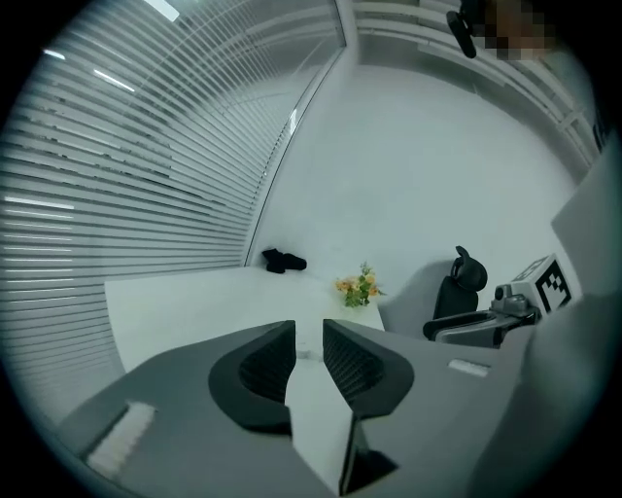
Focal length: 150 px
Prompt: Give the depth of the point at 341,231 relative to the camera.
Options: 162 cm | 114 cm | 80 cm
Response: 80 cm

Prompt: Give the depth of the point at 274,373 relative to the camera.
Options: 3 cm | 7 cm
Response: 7 cm

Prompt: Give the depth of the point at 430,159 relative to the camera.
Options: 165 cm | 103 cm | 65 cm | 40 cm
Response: 65 cm

